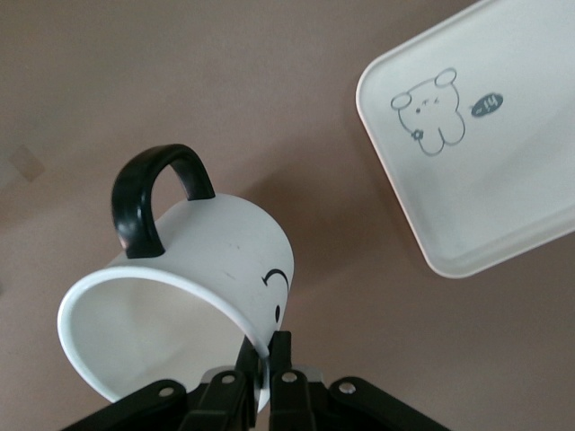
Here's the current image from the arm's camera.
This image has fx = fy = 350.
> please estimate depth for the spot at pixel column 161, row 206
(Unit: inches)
13.0 inches, roughly.
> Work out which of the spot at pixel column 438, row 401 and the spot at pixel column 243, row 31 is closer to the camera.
The spot at pixel column 243, row 31 is in front.
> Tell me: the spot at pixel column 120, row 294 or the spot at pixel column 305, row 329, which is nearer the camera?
I'd say the spot at pixel column 120, row 294.
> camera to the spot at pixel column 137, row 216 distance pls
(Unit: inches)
Looks like 4.7 inches.
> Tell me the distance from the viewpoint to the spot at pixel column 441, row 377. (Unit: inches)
It's 14.8 inches away.
